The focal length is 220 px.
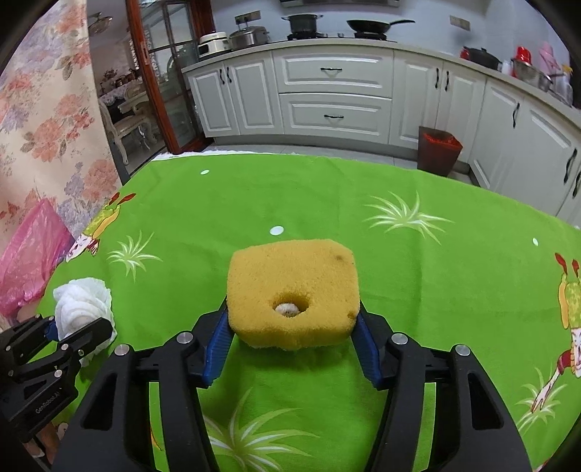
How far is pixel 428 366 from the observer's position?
0.202 ft

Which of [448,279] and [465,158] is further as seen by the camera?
[465,158]

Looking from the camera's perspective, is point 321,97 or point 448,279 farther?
point 321,97

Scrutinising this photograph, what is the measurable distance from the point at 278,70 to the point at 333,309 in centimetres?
153.0

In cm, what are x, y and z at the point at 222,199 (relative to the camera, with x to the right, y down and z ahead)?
(-6.9, -4.1, 21.5)

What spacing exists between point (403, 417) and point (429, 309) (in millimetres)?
97

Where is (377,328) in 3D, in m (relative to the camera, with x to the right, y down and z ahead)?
(0.035, 0.036, 0.082)

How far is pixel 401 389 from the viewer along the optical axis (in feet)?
0.16

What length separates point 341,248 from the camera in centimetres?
11.8

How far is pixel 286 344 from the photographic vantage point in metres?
0.09

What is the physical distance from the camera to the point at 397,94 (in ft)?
3.31

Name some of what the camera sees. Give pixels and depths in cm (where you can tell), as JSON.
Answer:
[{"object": "towel", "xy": [82, 301]}, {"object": "red-lined bin", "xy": [438, 149], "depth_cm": 94.2}, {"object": "white cabinets", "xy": [334, 90], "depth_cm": 114.0}, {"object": "yellow sponge", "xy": [290, 272], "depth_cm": 10.9}]

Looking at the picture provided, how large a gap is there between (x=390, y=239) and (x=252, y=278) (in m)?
0.11

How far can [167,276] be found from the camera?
160mm

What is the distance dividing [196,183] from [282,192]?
114mm

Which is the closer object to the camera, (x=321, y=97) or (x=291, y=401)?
(x=291, y=401)

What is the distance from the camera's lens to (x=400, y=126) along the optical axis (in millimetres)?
1157

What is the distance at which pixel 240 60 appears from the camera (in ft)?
3.70
